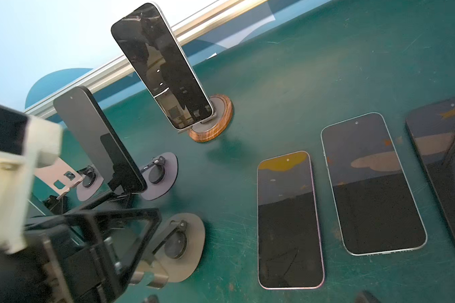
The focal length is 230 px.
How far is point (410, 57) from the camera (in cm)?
28.5
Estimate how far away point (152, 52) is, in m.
0.29
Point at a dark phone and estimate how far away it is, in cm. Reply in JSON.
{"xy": [142, 33], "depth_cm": 27.9}
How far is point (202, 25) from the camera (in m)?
0.41
